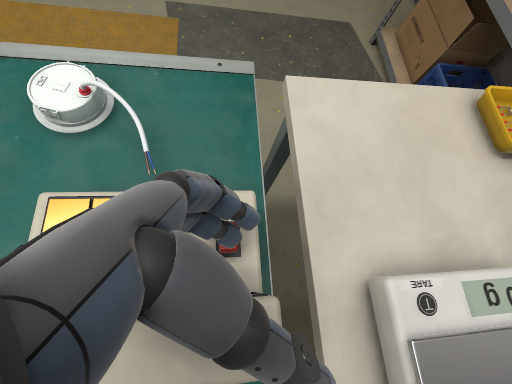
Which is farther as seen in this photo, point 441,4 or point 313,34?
point 313,34

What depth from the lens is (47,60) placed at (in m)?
0.333

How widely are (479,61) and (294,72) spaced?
902 mm

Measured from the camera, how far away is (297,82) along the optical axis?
386mm

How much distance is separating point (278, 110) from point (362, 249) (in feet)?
3.611

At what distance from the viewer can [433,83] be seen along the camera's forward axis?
4.044 ft

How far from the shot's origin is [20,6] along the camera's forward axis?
4.130 feet

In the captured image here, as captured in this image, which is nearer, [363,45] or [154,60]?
[154,60]

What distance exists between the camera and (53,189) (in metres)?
0.277

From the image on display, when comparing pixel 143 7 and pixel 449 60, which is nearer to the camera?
pixel 449 60

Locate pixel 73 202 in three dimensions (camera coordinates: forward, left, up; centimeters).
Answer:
(21.0, 15.2, -0.9)

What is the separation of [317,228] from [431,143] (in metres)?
0.240

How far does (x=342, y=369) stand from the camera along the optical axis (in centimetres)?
26.1

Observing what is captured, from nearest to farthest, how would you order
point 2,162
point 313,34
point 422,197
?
point 2,162
point 422,197
point 313,34

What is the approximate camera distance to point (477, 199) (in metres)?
0.364

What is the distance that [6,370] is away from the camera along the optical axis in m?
0.036

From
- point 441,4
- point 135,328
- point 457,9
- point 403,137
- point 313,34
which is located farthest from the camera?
point 313,34

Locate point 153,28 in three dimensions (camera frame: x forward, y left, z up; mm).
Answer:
(1346, 546, 872)

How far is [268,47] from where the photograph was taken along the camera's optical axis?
143.7 cm

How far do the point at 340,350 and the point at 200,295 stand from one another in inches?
10.39

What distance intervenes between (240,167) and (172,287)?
262mm

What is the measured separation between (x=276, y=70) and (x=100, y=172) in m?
1.304

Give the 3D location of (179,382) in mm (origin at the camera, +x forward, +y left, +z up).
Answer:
(137, 41, -103)
